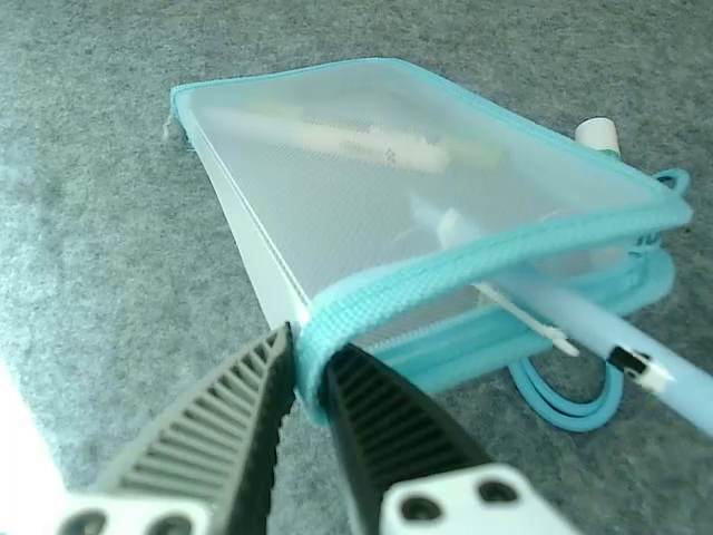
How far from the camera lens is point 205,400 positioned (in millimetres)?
99

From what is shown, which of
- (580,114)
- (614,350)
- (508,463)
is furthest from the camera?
(580,114)

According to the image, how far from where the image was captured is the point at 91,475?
194 mm

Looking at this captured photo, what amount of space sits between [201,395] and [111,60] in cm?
25.9

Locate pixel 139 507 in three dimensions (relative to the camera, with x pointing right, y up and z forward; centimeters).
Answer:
(-3.1, -3.3, 7.2)

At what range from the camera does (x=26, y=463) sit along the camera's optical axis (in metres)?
0.196

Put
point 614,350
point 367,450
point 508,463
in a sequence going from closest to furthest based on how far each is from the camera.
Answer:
1. point 367,450
2. point 614,350
3. point 508,463

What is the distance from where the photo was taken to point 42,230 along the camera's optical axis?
0.238m

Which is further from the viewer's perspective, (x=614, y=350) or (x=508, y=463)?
(x=508, y=463)

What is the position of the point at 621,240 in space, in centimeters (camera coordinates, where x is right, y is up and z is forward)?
(7.2, 0.9, 13.8)

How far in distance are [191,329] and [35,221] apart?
0.323 ft

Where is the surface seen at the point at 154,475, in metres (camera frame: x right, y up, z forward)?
(-0.032, -0.033, 0.081)

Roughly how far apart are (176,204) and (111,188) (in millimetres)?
34

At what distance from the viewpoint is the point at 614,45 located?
28.3cm

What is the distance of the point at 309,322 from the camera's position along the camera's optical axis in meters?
0.122

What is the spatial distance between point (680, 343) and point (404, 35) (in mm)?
216

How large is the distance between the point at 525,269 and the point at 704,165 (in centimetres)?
16.8

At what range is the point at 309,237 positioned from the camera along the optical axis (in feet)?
0.564

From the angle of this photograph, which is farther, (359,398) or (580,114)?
(580,114)

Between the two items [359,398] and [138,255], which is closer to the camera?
[359,398]

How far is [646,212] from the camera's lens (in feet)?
0.463

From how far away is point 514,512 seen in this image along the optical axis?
70 millimetres
